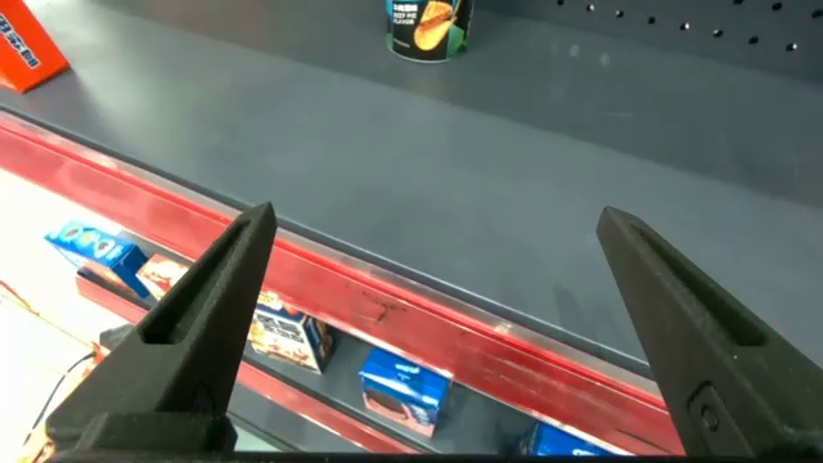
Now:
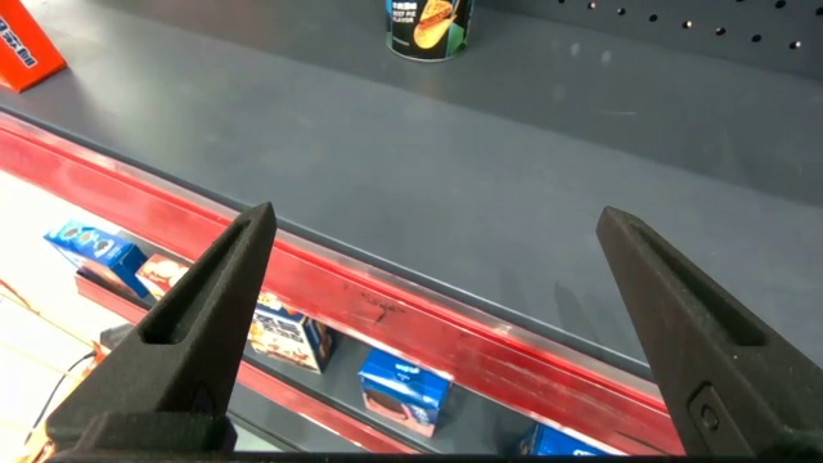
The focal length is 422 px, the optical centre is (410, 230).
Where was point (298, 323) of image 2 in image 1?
[299, 323]
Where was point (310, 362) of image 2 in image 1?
[310, 362]
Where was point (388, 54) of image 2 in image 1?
[389, 55]
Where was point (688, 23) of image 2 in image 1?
[686, 25]
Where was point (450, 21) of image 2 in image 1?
[450, 23]
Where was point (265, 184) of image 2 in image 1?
[267, 184]
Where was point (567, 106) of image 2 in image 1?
[566, 107]
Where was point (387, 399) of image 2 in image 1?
[388, 399]
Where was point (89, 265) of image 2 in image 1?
[90, 265]
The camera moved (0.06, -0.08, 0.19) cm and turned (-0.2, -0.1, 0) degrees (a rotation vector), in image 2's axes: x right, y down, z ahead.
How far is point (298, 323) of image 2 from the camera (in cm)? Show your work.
Match in image 1: (299, 323)
Lens distortion: small
Corrected for the turn = (299, 323) rotated by (0.2, 0.1, 0) degrees = (300, 321)
Disparity in x = 300 - 298 = 2 px, too small to triangulate
Estimated depth ≈ 45.3 cm
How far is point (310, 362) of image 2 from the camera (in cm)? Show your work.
Match in image 1: (310, 362)
Lens distortion: small
Corrected for the turn = (310, 362) rotated by (0.2, 0.1, 0) degrees = (311, 360)
Disparity in y = 360 - 362 = -2 px, too small to triangulate
Estimated depth ≈ 53.4 cm
